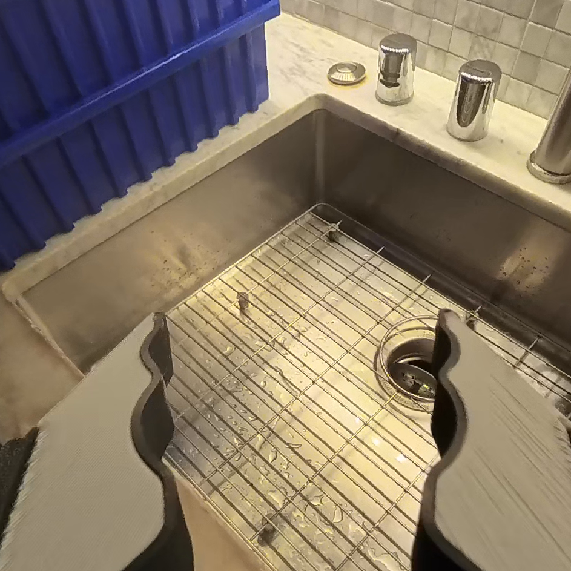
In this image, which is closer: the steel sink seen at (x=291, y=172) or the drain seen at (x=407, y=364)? The drain
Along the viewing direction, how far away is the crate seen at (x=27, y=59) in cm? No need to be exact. 40 cm
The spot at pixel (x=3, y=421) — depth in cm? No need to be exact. 36 cm
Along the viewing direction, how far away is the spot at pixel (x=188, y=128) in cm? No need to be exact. 54 cm
